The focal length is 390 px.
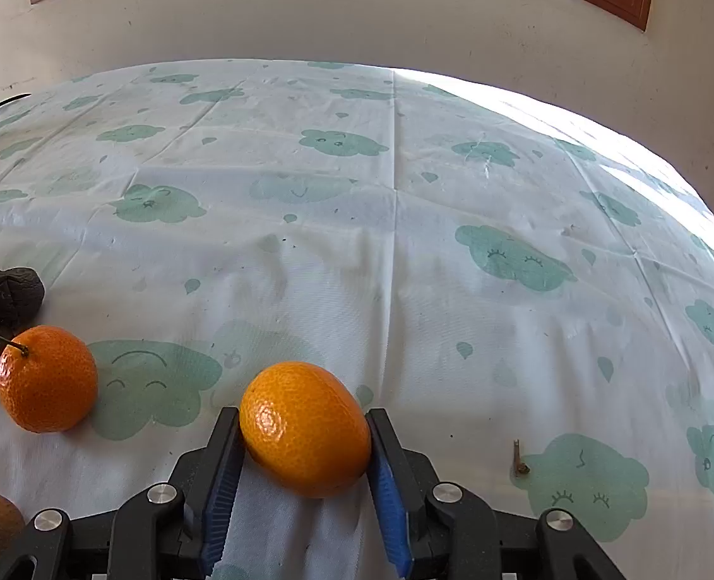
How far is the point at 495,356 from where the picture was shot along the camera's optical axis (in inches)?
6.04

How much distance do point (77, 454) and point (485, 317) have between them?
0.17 m

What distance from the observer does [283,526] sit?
98mm

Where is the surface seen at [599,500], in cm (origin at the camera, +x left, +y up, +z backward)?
(-9.6, -7.6, -11.1)

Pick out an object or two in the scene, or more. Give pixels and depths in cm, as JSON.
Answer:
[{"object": "smaller orange fruit", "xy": [304, 430], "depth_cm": 9.2}, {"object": "small stem", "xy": [517, 462], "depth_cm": 12.1}, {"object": "stemmed mandarin", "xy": [47, 379], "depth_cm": 9.1}]

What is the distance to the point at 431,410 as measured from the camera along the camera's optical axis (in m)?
0.13

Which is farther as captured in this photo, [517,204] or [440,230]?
[517,204]

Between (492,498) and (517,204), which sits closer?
(492,498)

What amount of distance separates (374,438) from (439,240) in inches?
4.97

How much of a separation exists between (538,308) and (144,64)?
1.00m

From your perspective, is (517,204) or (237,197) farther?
(517,204)

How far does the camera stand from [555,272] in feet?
0.65

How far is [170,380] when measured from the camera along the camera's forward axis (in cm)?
12.8

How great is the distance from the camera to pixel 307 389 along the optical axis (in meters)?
0.10

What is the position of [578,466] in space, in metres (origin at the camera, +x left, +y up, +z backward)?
(-0.088, -0.064, -0.121)

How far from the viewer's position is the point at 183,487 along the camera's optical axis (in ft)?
0.24

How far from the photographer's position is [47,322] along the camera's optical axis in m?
0.14

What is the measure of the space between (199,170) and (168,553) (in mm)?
230
